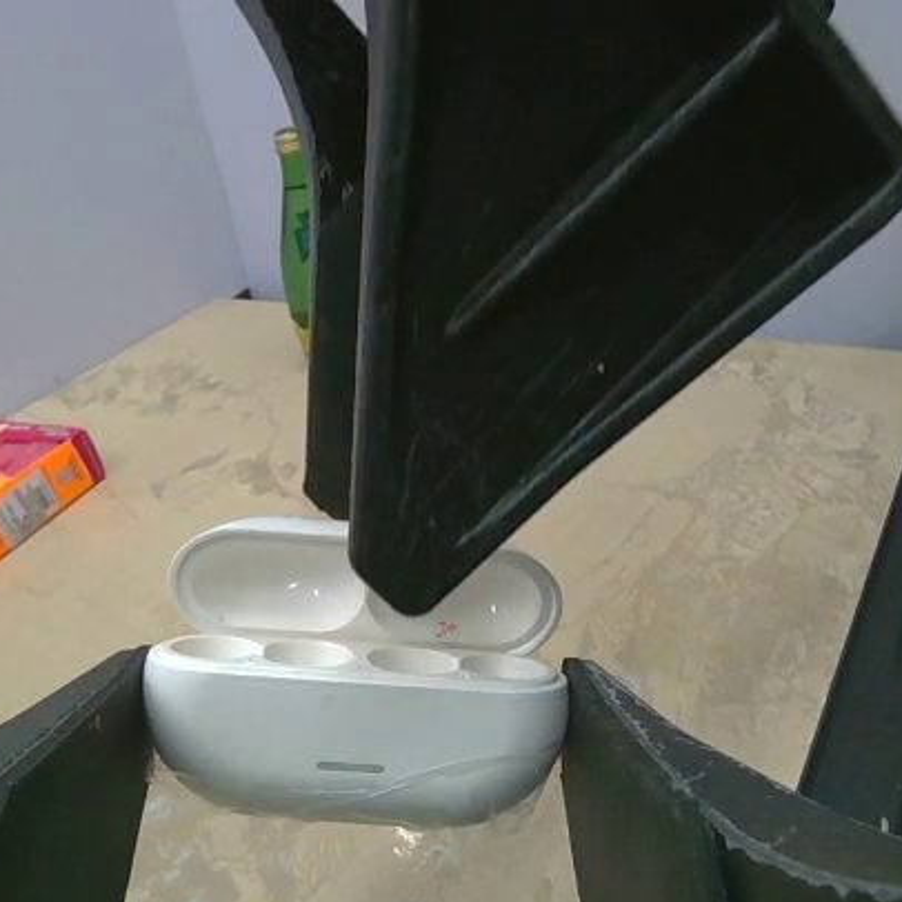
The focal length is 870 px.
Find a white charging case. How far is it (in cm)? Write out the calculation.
Pixel: (314, 700)
Edges: (148, 655), (564, 690)
Size in pixels = √((564 − 148)² + (690 − 655)²) = 417 px
Actual size ≈ 6.4 cm
Depth = focal length × actual size / size in pixels = 870 × 6.4 / 417 = 13.4 cm
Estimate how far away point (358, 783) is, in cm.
12.8
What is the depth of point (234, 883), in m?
0.346
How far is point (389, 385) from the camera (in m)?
0.105
